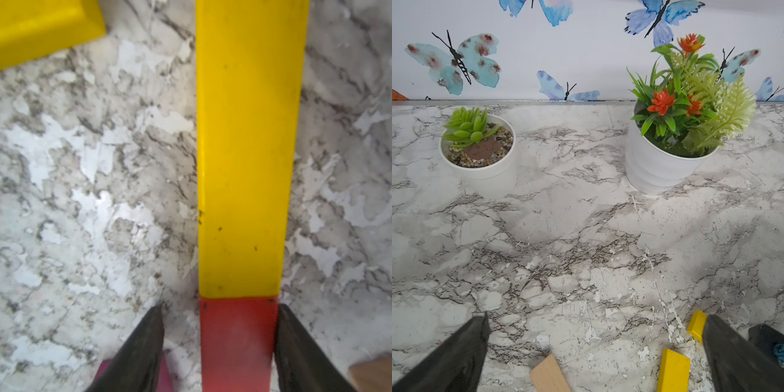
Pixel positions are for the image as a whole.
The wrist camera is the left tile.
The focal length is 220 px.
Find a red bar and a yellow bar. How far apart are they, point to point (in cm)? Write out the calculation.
Red bar: at (236, 343), depth ≈ 8.5 cm
Yellow bar: at (246, 152), depth ≈ 6.5 cm
Gap across the image ≈ 6.5 cm
Depth gap = 8.5 − 6.5 = 2.0 cm
Total distance = √(gap across the image² + depth gap²) = √(6.5² + 2.0²) = 6.8 cm
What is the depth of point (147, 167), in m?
0.080
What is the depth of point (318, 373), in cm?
6.3
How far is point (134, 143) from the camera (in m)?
0.077
